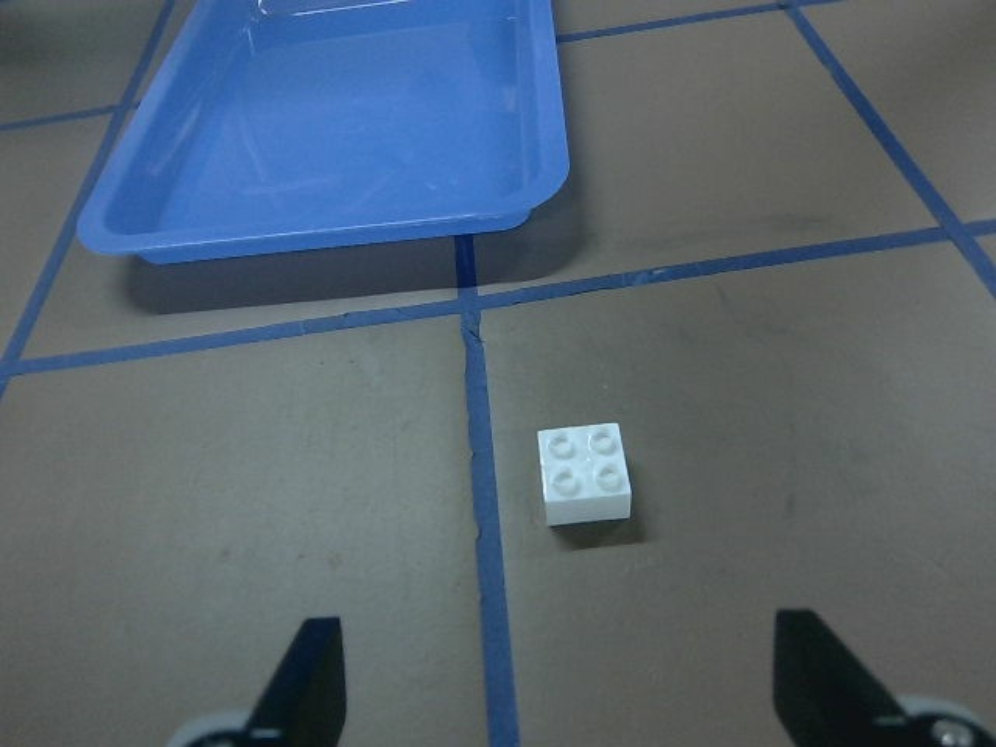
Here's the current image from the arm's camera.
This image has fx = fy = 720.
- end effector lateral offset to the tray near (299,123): left: 0.147 m
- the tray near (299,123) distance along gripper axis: 0.344 m
